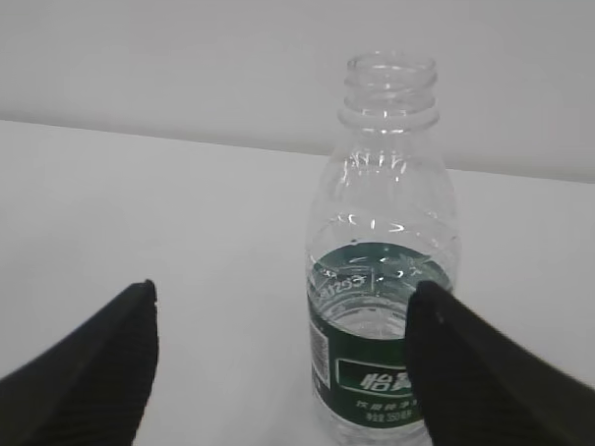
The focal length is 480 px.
Question: Tell me whether the bottle at (x=385, y=277) is left or right of the end effector.
Answer: Right.

Question: If I'm looking through this camera, how far away is the bottle at (x=385, y=277)? (in metres)
Answer: 0.181 m.

